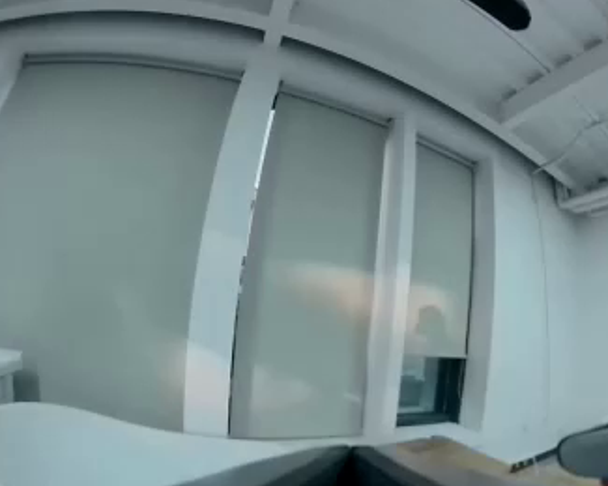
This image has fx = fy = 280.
real distance the surface at (302, 305) to the bathtub at pixel (103, 462) = 1.24 m
depth of the bathtub at pixel (103, 462) = 0.85 m
the surface at (302, 305) depth value = 1.54 m
the surface at (522, 260) observed depth = 1.93 m
line length the surface at (260, 251) to the surface at (304, 309) = 0.40 m
the surface at (212, 195) observed depth = 1.37 m
the surface at (260, 251) distance from lens = 1.55 m
